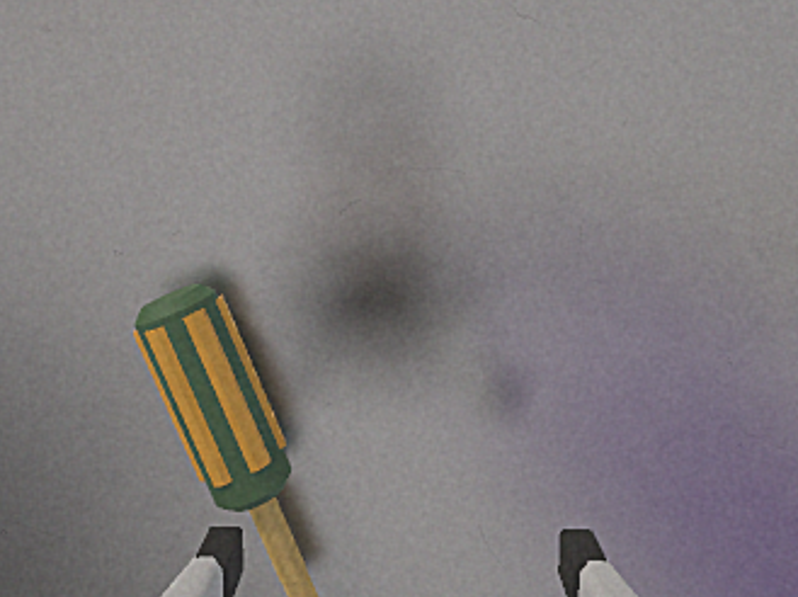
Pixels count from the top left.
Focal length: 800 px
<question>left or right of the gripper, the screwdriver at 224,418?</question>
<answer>left</answer>
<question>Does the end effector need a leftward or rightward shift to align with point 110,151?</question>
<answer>left</answer>
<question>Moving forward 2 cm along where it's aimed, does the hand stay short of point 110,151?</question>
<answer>yes</answer>
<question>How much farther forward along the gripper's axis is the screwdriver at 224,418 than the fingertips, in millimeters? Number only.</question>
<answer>23</answer>
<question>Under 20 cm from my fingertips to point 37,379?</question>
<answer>yes</answer>
